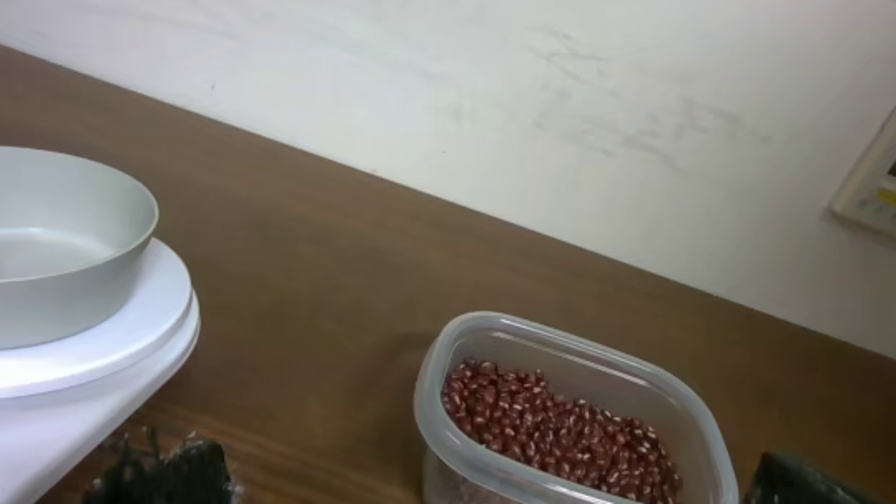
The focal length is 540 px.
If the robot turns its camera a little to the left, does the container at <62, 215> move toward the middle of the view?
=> yes
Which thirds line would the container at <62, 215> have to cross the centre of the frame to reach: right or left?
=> right
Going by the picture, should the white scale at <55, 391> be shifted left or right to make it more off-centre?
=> left
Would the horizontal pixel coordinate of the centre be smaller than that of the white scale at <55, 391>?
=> no
